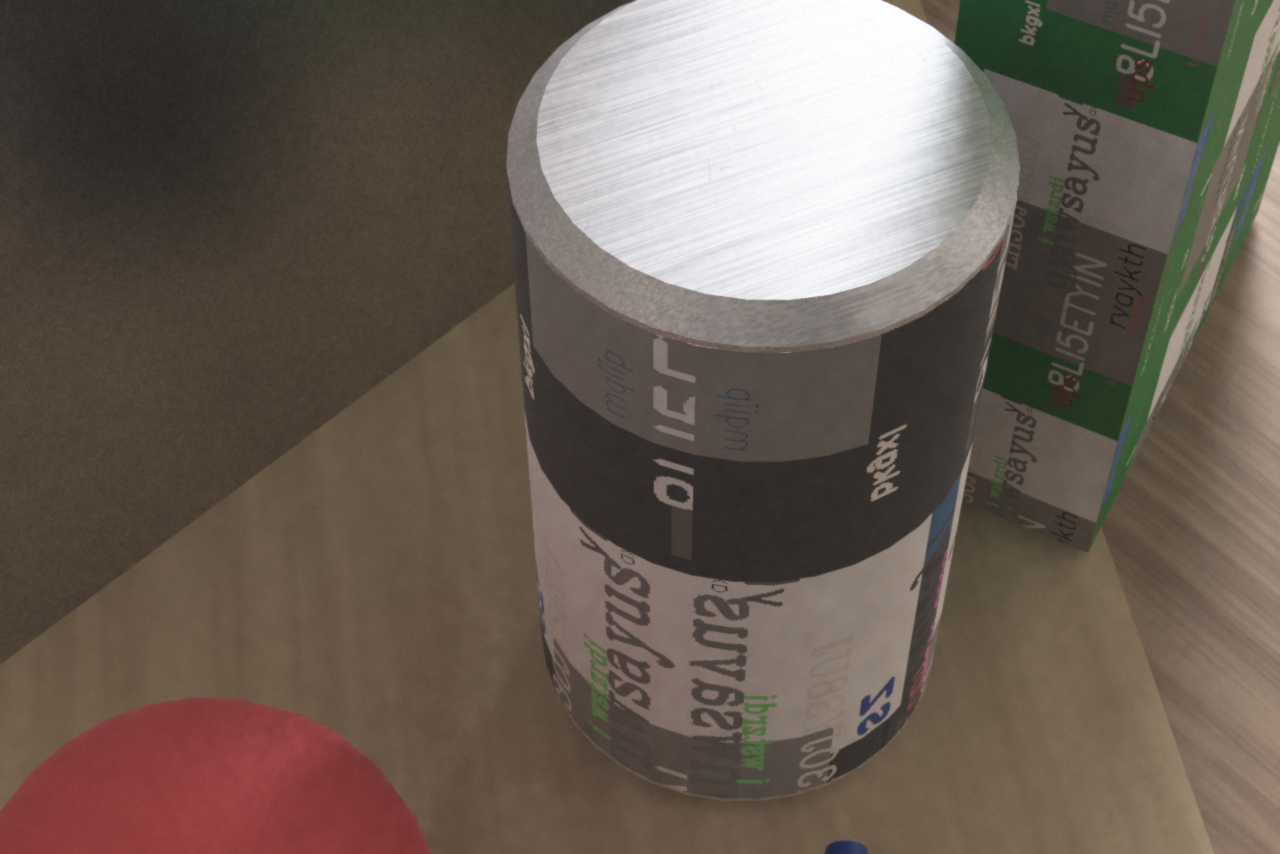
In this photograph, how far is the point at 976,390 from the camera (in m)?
0.308

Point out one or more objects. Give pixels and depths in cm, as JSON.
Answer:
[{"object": "can", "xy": [752, 373], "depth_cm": 27.5}]

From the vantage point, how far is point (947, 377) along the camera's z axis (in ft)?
0.958

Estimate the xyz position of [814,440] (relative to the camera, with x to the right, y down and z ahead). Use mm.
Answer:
(22, 2, 287)

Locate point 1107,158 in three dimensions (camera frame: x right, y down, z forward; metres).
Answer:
(0.067, -0.039, 0.325)

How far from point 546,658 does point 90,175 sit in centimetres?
10.8

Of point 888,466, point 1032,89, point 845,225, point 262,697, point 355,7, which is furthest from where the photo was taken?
point 262,697

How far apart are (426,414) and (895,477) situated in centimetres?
13.6

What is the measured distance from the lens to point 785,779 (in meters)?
0.357

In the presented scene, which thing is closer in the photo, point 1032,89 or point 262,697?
point 1032,89

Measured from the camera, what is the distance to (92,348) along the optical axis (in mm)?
353

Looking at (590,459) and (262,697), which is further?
(262,697)

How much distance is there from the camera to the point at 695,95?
0.957 ft

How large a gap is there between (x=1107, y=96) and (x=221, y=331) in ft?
0.493

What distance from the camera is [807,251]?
27.5 centimetres

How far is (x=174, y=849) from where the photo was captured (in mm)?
288

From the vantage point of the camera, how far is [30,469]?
1.177 ft

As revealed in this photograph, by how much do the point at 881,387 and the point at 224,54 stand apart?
11.8 cm
